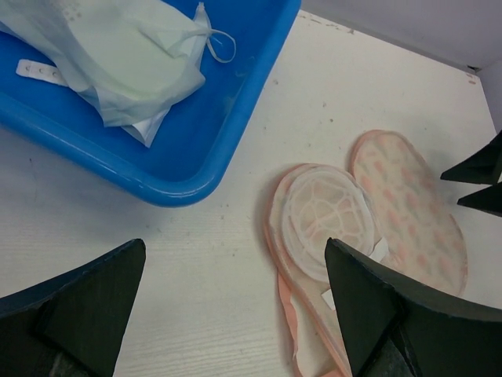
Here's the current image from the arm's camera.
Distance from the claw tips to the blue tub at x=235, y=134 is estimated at 5 inches.
